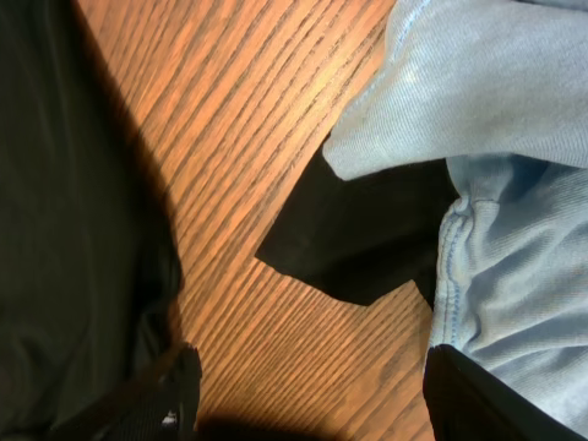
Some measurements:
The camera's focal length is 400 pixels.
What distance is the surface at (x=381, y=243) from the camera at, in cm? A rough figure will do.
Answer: About 16 cm.
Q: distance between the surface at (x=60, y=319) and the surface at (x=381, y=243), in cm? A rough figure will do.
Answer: About 20 cm.
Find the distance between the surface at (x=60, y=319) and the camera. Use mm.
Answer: About 244 mm.
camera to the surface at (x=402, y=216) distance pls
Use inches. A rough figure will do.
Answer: About 6 in.
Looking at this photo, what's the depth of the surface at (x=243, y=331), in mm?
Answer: About 204 mm.
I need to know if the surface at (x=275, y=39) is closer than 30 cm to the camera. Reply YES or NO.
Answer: YES.
